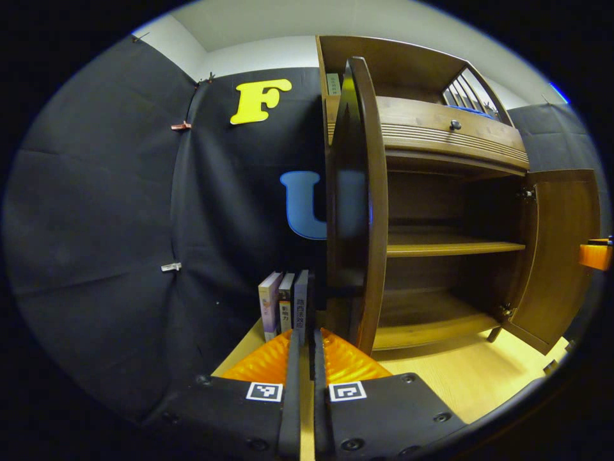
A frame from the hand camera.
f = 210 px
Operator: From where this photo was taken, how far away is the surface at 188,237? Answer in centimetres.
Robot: 81.0 centimetres.
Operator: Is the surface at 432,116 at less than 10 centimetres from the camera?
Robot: Nope.
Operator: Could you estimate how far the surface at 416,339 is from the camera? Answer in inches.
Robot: 16.9 inches.
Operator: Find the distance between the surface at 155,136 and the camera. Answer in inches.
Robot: 22.7 inches.
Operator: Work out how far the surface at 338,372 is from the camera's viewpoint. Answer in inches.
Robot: 2.8 inches.
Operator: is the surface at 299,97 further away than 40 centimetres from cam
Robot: Yep.
